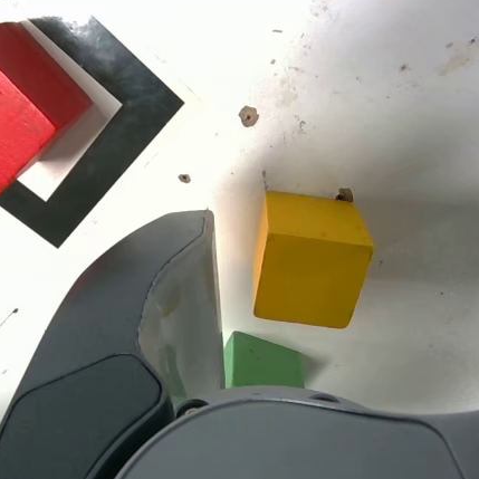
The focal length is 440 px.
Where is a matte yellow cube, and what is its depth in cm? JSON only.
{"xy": [315, 243], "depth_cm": 16.1}
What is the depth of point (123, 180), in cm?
19.6
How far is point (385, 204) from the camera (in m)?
0.192
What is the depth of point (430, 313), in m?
0.220
